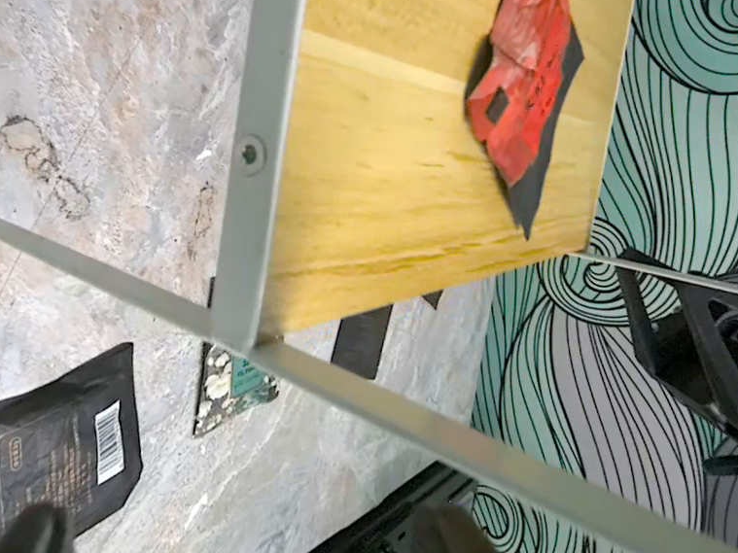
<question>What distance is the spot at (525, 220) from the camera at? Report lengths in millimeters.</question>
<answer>257 millimeters</answer>
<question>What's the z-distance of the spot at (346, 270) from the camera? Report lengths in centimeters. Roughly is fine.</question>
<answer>16 centimeters</answer>
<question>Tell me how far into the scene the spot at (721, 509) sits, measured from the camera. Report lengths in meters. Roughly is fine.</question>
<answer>0.82 meters</answer>
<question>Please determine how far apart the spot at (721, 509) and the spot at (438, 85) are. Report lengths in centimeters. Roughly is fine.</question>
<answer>77 centimeters</answer>
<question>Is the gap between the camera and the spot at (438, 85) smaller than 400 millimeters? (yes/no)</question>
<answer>yes</answer>
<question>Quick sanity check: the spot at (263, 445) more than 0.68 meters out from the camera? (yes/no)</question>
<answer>no</answer>
